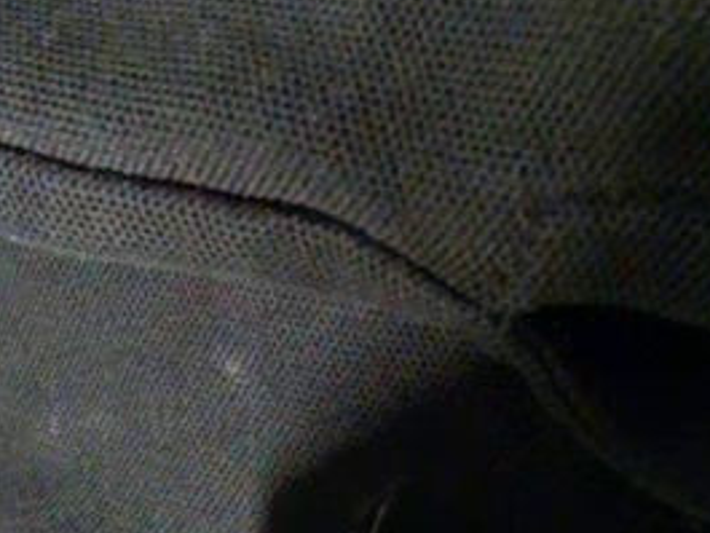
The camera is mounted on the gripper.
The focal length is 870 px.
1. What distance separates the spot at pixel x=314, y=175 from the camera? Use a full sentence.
The estimated depth of the spot at pixel x=314, y=175 from the camera is 3.3 inches.
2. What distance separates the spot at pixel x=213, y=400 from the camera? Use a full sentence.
The estimated depth of the spot at pixel x=213, y=400 from the camera is 4.0 inches.
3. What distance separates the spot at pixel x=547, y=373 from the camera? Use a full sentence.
The estimated depth of the spot at pixel x=547, y=373 from the camera is 3.2 inches.
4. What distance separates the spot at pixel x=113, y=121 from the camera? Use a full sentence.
The estimated depth of the spot at pixel x=113, y=121 from the camera is 3.5 inches.
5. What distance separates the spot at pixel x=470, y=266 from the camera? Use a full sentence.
The estimated depth of the spot at pixel x=470, y=266 from the camera is 3.2 inches.
